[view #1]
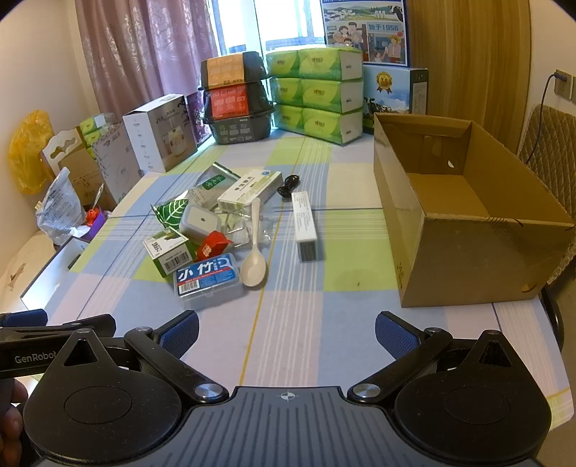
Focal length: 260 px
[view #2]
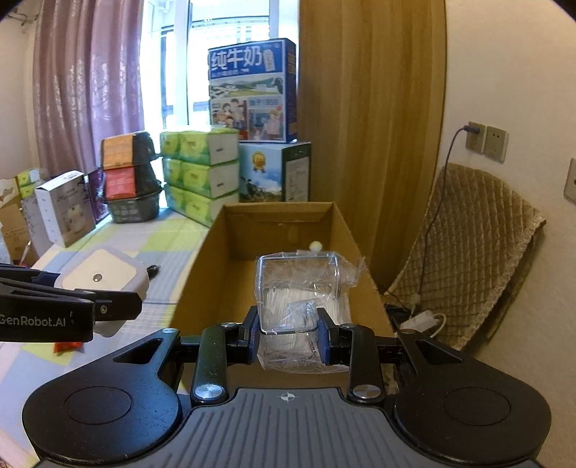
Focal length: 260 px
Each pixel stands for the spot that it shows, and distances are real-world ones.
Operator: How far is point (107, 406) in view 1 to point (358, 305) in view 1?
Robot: 29.3 centimetres
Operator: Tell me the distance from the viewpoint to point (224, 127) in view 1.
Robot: 69.6 centimetres
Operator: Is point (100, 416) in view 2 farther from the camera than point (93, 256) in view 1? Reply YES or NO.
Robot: NO
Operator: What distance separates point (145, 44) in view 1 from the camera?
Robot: 116.0 centimetres
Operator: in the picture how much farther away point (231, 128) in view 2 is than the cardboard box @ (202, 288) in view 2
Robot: 30.9 centimetres
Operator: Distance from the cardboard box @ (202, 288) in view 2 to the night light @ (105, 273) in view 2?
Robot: 19.6 centimetres
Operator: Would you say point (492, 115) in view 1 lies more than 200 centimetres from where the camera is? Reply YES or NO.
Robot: NO
